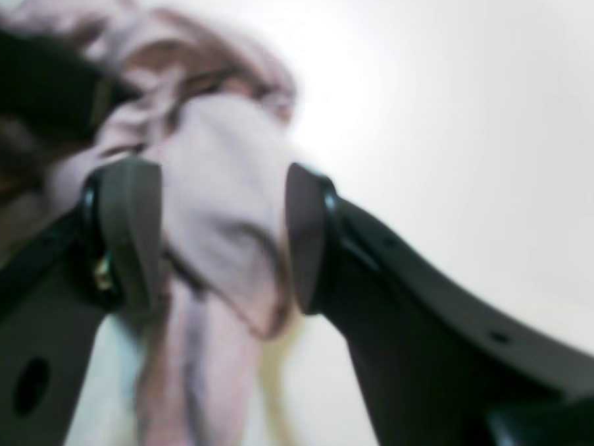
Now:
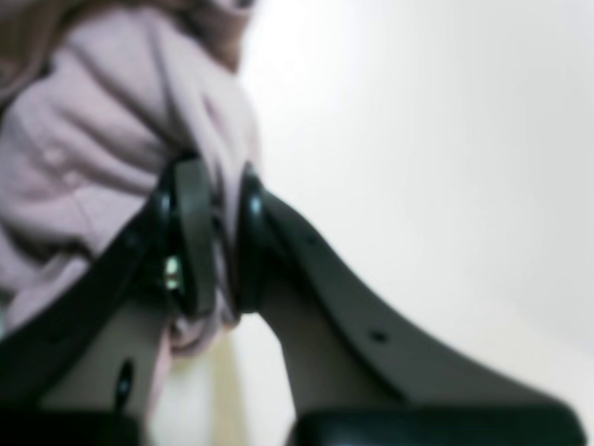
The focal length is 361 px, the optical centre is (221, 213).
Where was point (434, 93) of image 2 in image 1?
[482, 151]
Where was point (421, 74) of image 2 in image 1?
[467, 138]
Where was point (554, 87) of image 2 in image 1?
[589, 127]
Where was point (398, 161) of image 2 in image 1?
[465, 208]
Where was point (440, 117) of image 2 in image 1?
[492, 168]
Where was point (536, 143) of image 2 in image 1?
[587, 174]
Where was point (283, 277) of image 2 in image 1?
on the gripper
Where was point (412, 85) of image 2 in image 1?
[462, 148]
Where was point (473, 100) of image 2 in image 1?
[518, 150]
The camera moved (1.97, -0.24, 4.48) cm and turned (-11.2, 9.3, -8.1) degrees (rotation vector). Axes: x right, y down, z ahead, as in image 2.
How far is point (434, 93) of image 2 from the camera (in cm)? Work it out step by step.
In image 1: (482, 151)
Lens distortion: small
Corrected for the turn = (482, 151) rotated by (11.2, -9.3, 8.1) degrees = (420, 117)
Parallax in y = 117 − 93 = 24 px
Pixels from centre = 117 − 213 = -96 px
Depth = (focal length × move down − pixels from centre × move ahead) ÷ parallax = (361 × (-0.24) − (-96) × 4.48) ÷ 24 = (-86.64 − (-430.08)) ÷ 24 = 343.44 ÷ 24 = 14.3 cm
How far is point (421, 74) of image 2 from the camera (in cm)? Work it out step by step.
In image 1: (467, 138)
Lens distortion: small
Corrected for the turn = (467, 138) rotated by (11.2, -9.3, 8.1) degrees = (411, 102)
Parallax in y = 102 − 74 = 28 px
Pixels from centre = 102 − 213 = -111 px
Depth = (focal length × move down − pixels from centre × move ahead) ÷ parallax = (361 × (-0.24) − (-111) × 4.48) ÷ 28 = (-86.64 − (-497.28)) ÷ 28 = 410.64 ÷ 28 = 14.7 cm
